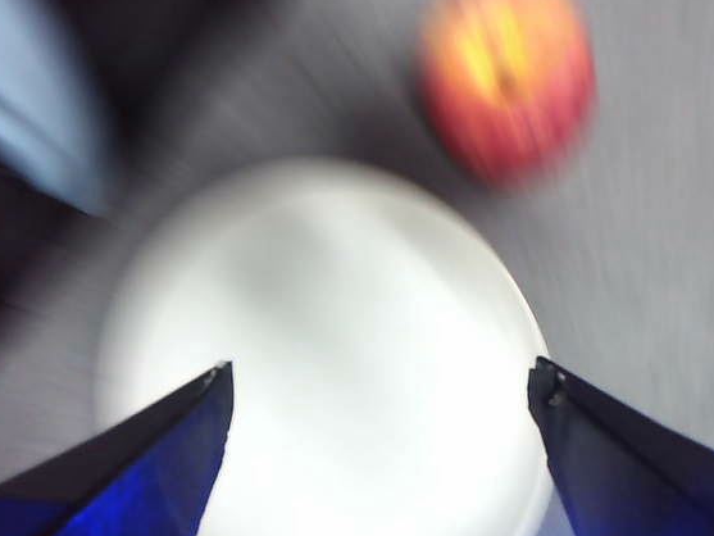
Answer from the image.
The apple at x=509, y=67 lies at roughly 0.231 m from the camera.
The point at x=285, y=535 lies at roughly 0.286 m from the camera.
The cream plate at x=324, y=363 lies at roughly 0.292 m from the camera.
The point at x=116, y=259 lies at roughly 0.338 m from the camera.
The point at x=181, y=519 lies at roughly 0.076 m from the camera.
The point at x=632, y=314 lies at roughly 0.267 m from the camera.
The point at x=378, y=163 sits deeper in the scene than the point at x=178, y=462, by 0.222 m.
